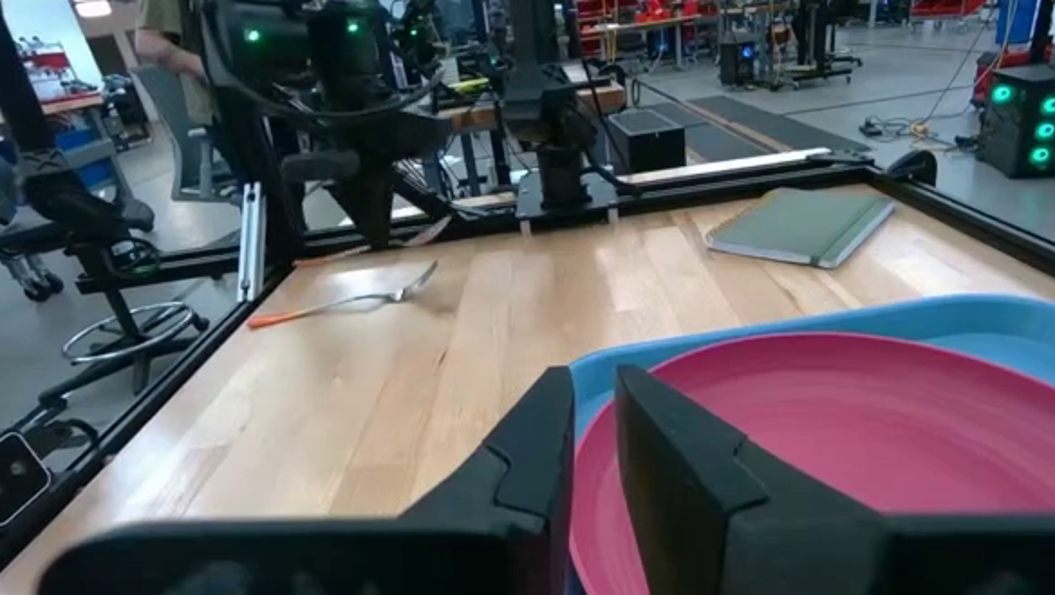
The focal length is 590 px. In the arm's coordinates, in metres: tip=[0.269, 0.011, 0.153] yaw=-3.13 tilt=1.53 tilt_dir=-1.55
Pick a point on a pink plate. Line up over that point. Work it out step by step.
Pink plate: pixel (934, 433)
Going straight down, the gripper lands: below the picture
Gap right in the picture ≈ 0.176 m
Gap up in the picture ≈ 0.166 m
Picture right, in the arm's axes = (cos(yaw), sin(yaw)) = (cos(-3.13), sin(-3.13)) = (-1.000, -0.012)
Picture up, in the arm's axes = (-sin(yaw), cos(yaw)) = (0.012, -1.000)
Move = gap right × picture right + gap up × picture up = 0.176 × (-1.000, -0.012) + 0.166 × (0.012, -1.000) = (-0.174, -0.168) m
Goal = tip + move = (0.269, 0.011) + (-0.174, -0.168) = (0.095, -0.157) m
Length of the move = √((-0.174)² + (-0.168)²) = 0.242 m
Lined up before moving (within 0.02 m)? 0.242 ≥ 0.02, so no
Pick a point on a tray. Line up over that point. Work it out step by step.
Tray: pixel (1036, 335)
Going straight down, the gripper lands: below the picture
Gap right in the picture ≈ 0.290 m
Gap up in the picture ≈ 0.249 m
Picture right, in the arm's axes = (cos(yaw), sin(yaw)) = (cos(-3.13), sin(-3.13)) = (-1.000, -0.012)
Picture up, in the arm's axes = (-sin(yaw), cos(yaw)) = (0.012, -1.000)
Move = gap right × picture right + gap up × picture up = 0.290 × (-1.000, -0.012) + 0.249 × (0.012, -1.000) = (-0.287, -0.252) m
Goal = tip + move = (0.269, 0.011) + (-0.287, -0.252) = (-0.018, -0.241) m
Length of the move = √((-0.287)² + (-0.252)²) = 0.382 m
Lined up before moving (within 0.02 m)? 0.382 ≥ 0.02, so no
